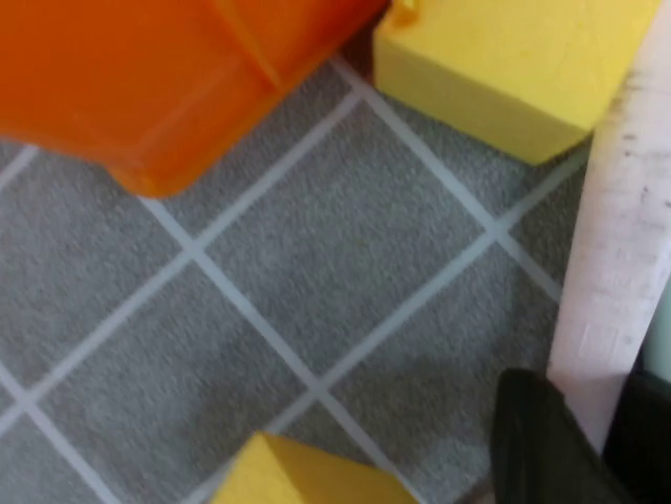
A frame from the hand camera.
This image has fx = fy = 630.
Along the viewing direction, how far away is point (500, 487), in centimetres?

Point (500, 487) lies at roughly 10.8 cm from the camera.

how far is it point (415, 160) to point (554, 25)
Use centimetres.

distance from point (415, 160) to point (554, 25) is roughly 4.1 cm

Give me the depth of point (427, 134). Use centimetres.

The camera's distance to point (427, 134) comes out to 12.9 cm.

Tell me how far into the scene point (415, 160) sits, measured from the camera. Use centimetres.

Point (415, 160) has a depth from the camera of 12.9 cm.

So how far is point (500, 487) from point (158, 39), in centimetres?

The 3D distance between point (500, 487) and point (158, 39) comes to 8.8 cm.

Work out how far point (608, 282) is from the camera's viewpoint. Use centimetres.

The distance from the camera to point (608, 282) is 10.7 cm.

What's the range from the camera to point (169, 79), in centimetres?

The range from the camera to point (169, 79) is 8.7 cm.

